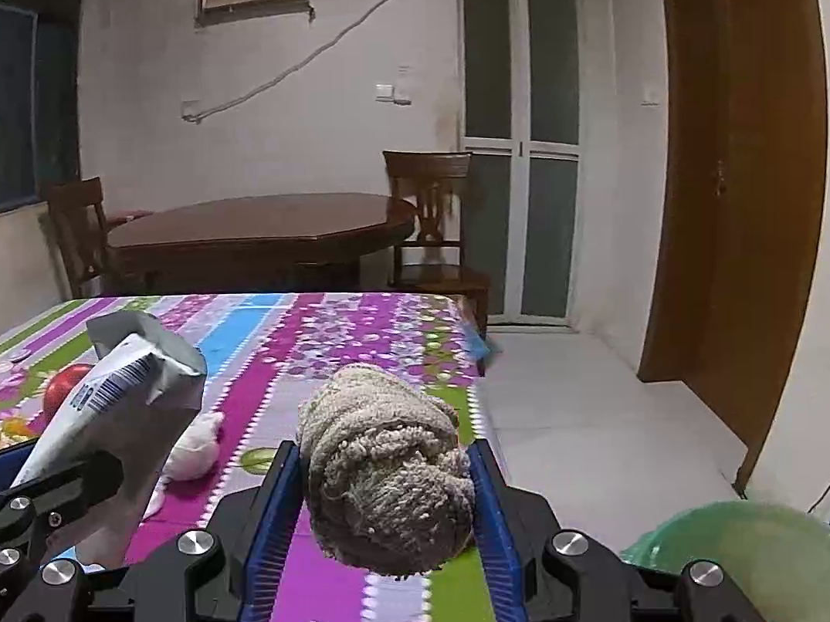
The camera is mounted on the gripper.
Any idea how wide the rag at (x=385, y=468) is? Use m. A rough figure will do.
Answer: About 0.04 m, judging by the image.
